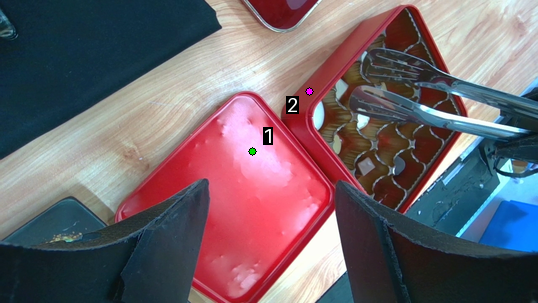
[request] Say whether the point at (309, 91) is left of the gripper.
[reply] nope
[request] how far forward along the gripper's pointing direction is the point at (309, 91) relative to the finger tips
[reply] I'd say 15.2 cm.
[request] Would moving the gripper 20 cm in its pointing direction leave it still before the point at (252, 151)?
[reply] nope
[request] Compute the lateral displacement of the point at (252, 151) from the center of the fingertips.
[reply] I'd say 2.2 cm left.
